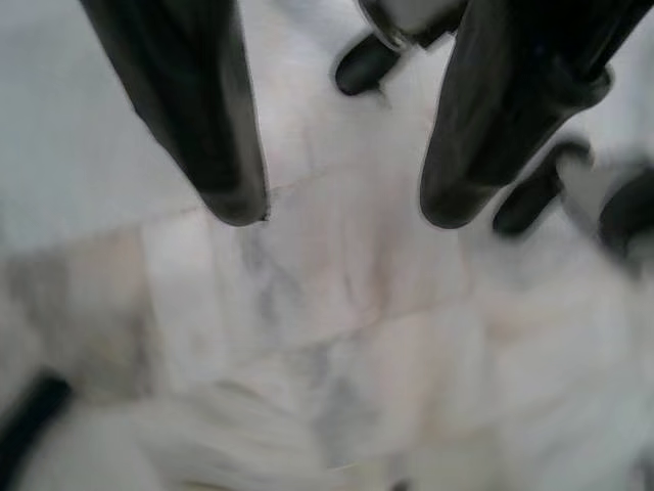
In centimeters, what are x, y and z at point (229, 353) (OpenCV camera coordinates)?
(-17.3, 17.5, 71.5)

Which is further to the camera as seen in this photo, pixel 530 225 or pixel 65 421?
pixel 65 421

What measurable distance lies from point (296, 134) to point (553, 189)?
1.321 feet

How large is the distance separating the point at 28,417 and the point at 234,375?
1.227ft

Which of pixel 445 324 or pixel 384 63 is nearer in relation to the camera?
pixel 384 63

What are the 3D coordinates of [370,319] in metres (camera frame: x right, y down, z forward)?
(0.072, 0.113, 0.699)

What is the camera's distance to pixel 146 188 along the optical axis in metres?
0.65

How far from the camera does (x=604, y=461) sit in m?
0.84

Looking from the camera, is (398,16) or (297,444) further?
(297,444)

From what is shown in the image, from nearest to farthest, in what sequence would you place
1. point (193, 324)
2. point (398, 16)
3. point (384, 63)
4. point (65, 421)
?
point (398, 16), point (384, 63), point (193, 324), point (65, 421)

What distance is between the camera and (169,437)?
2.598 feet

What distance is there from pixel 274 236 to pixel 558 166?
452mm

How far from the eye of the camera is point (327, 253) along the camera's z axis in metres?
0.67

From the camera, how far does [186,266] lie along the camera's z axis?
26.62 inches

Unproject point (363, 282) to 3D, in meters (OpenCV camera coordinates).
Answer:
(0.059, 0.049, 0.684)

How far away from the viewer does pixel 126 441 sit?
807 millimetres

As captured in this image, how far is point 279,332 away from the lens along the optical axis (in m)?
0.70

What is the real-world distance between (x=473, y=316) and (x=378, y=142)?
0.34 meters

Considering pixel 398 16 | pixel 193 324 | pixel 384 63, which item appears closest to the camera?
pixel 398 16

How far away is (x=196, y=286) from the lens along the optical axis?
2.246ft

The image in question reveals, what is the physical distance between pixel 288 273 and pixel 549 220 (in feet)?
1.43

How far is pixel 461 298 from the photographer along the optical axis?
694 mm

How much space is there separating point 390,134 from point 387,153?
0.097ft
